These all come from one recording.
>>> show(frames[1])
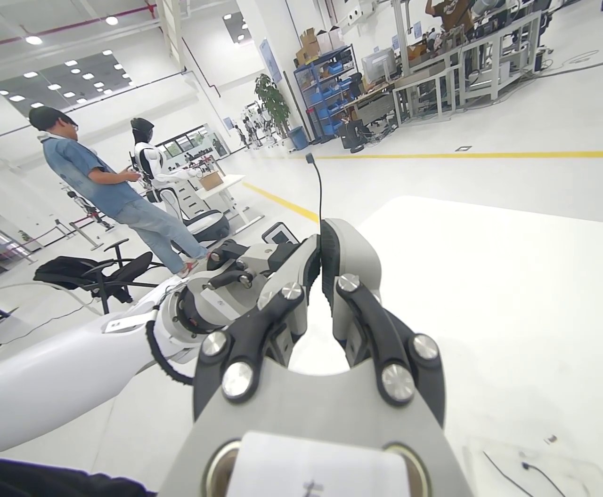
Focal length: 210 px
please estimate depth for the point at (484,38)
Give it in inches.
100.7

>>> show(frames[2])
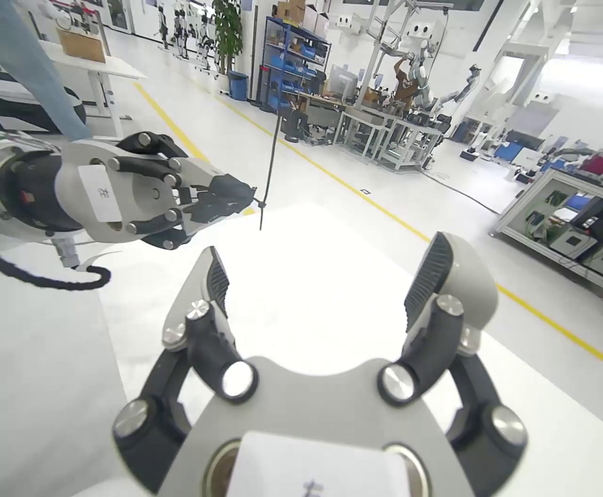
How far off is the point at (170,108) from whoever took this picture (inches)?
123.5

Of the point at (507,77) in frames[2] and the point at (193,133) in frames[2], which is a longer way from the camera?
point at (507,77) in frames[2]

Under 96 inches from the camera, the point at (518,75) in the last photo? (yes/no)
no

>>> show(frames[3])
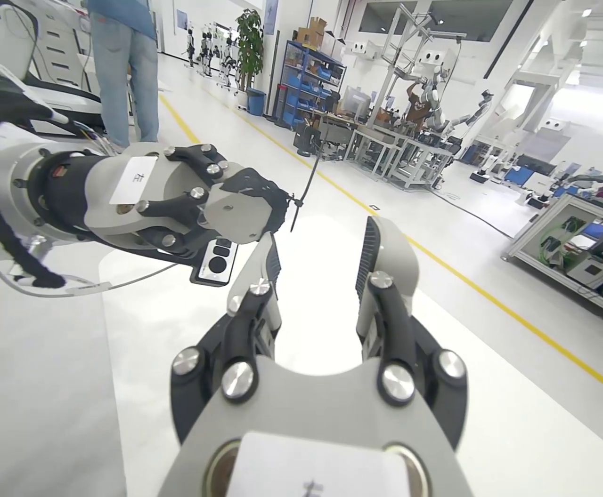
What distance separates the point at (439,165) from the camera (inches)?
162.8

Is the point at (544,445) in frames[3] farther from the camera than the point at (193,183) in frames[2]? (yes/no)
yes

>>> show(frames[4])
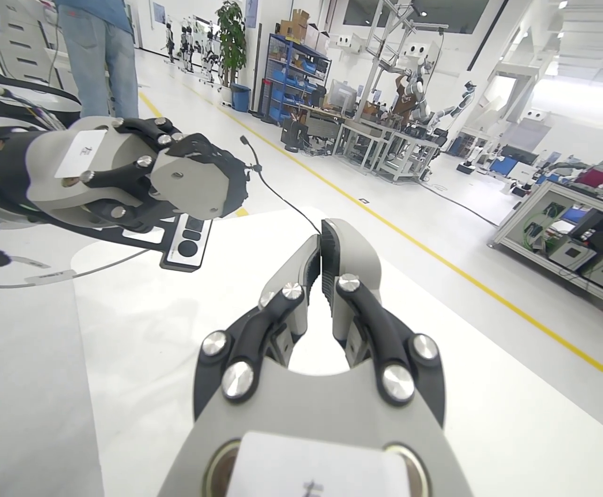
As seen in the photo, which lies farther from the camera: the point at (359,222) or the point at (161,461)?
point at (359,222)

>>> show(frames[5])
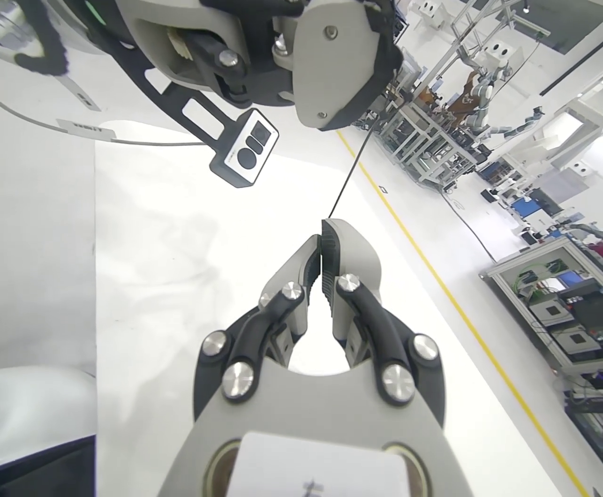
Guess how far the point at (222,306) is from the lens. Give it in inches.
10.2

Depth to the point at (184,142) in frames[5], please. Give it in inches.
14.8

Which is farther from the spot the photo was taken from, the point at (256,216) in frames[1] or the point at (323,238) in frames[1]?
point at (256,216) in frames[1]

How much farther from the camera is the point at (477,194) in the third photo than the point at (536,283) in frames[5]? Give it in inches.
93.0

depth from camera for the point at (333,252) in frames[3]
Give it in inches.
23.0

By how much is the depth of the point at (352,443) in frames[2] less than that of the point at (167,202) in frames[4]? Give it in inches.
3.4

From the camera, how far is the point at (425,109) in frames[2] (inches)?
140.1

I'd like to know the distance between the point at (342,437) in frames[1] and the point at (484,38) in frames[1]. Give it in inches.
158.3

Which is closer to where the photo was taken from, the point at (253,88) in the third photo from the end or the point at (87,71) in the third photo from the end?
point at (87,71) in the third photo from the end

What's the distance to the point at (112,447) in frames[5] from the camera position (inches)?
6.3

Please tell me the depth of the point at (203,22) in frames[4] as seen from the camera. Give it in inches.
201.5

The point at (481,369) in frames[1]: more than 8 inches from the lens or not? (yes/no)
yes

